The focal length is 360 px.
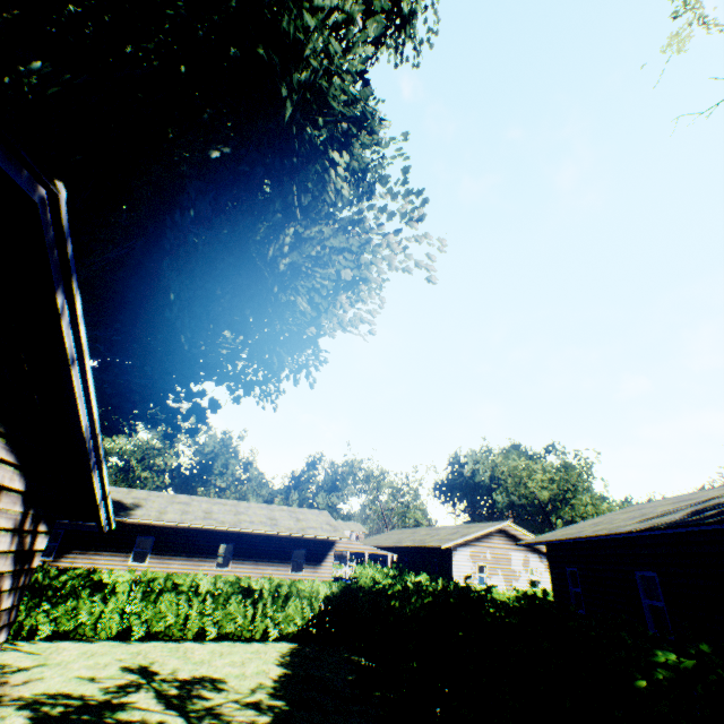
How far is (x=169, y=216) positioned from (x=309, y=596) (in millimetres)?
15944

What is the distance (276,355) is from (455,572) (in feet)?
74.1

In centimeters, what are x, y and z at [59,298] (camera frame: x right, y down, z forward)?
(-287, -61, 343)

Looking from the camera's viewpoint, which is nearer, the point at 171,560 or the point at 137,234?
the point at 137,234

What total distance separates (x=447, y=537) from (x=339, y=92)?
30394mm

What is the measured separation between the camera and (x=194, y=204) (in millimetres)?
10891

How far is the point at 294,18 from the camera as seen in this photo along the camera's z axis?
6.47m

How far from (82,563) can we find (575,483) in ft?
263

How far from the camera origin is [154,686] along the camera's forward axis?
9.58 metres

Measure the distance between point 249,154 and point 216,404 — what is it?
13.0 metres

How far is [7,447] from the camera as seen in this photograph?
162 inches

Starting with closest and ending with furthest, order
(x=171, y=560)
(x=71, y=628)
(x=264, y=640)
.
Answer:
1. (x=71, y=628)
2. (x=264, y=640)
3. (x=171, y=560)

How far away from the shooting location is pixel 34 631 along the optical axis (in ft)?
45.4

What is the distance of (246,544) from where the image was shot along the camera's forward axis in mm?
24984

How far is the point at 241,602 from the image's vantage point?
15.1 m

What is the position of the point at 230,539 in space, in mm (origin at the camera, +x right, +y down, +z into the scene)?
(-9022, 12120, 24781)

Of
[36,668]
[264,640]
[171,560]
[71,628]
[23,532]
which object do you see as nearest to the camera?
[23,532]

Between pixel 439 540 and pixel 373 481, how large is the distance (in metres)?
39.7

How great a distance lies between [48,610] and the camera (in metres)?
12.9

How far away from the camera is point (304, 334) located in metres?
16.2

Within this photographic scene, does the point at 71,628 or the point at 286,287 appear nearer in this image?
the point at 286,287

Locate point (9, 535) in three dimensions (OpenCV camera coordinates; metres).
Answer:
(-4.49, 2.21, 4.61)

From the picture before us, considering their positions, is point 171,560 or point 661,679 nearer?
point 661,679
